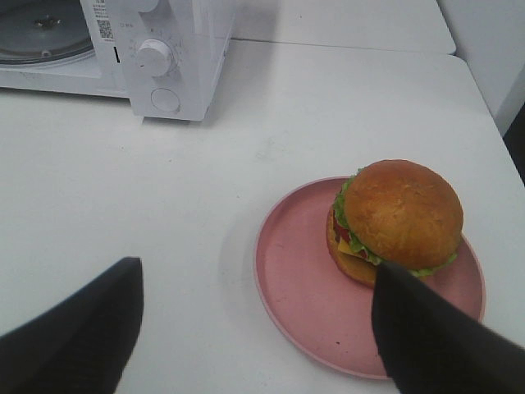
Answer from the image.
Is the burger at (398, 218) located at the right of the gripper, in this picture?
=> Yes
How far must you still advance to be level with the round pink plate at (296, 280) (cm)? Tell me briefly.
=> About 22.6 cm, forward only.
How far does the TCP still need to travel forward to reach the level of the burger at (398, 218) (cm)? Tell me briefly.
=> 19.4 cm forward.
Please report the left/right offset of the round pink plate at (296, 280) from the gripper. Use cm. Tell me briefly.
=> 3.7 cm right.
